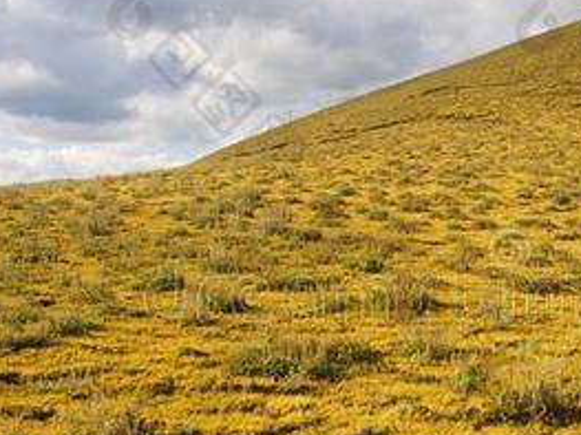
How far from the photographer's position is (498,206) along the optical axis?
68.1 feet

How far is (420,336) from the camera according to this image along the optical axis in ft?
30.2

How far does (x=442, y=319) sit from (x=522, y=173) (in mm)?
18132

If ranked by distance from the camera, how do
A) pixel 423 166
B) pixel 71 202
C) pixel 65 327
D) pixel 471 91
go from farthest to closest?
pixel 471 91, pixel 423 166, pixel 71 202, pixel 65 327

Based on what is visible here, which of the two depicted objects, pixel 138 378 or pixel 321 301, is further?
pixel 321 301

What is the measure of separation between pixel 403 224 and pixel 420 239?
1815mm

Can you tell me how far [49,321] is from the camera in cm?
1032

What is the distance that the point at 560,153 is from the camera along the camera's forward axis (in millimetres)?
30488

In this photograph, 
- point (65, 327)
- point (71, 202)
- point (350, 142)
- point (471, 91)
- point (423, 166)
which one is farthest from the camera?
point (471, 91)

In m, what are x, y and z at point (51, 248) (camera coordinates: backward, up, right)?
(-15.74, -0.68, -4.79)

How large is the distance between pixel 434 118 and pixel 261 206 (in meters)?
27.5

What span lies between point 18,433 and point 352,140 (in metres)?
37.1

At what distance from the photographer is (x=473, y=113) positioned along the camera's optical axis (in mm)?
44629

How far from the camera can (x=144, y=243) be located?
1615cm

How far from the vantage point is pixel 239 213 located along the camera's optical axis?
19.8 metres

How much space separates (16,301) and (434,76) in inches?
2326

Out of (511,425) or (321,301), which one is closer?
(511,425)

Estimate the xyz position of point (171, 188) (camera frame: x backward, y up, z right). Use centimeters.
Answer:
(-2600, 93, -398)

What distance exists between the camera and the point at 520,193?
22829mm

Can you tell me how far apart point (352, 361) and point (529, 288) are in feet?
14.9

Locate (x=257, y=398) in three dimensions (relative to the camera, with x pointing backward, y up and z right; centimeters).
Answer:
(-773, -194, -34)

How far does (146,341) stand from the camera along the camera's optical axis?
386 inches

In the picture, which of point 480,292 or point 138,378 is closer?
point 138,378
